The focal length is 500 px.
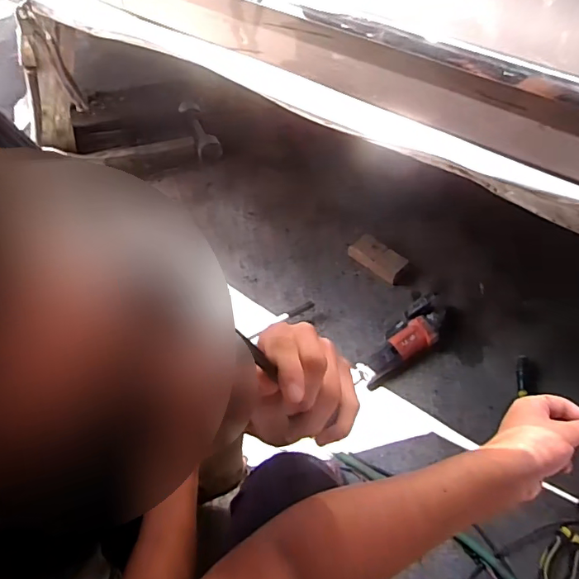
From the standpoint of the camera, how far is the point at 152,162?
5.132 feet

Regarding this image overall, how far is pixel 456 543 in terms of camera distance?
0.92 m

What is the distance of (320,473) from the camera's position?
1.787 ft

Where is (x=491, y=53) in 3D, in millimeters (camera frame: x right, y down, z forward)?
(208, -243, 508)

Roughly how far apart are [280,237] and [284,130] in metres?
0.47

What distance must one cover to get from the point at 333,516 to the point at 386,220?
1.05 m

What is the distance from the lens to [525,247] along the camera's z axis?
3.900 feet

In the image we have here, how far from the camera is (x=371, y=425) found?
108.3 cm

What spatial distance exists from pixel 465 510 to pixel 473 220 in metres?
0.93

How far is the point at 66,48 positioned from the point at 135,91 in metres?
0.68

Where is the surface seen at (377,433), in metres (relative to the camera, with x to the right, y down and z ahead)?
(0.191, 0.313, 1.075)

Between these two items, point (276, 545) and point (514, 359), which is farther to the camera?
point (514, 359)

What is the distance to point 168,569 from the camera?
52.5 cm

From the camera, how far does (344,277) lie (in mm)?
1342

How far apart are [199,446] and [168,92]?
1.68 metres

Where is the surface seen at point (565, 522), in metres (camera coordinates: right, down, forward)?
(0.527, 0.445, 0.931)

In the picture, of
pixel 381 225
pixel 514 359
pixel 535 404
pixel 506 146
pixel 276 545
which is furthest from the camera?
pixel 381 225

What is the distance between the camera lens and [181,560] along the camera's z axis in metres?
0.54

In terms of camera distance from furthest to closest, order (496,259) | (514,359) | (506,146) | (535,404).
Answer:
(496,259)
(514,359)
(506,146)
(535,404)

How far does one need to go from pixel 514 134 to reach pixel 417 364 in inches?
28.21

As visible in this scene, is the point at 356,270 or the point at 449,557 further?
the point at 356,270

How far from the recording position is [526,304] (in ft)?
3.97

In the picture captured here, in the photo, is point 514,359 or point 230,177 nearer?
point 514,359
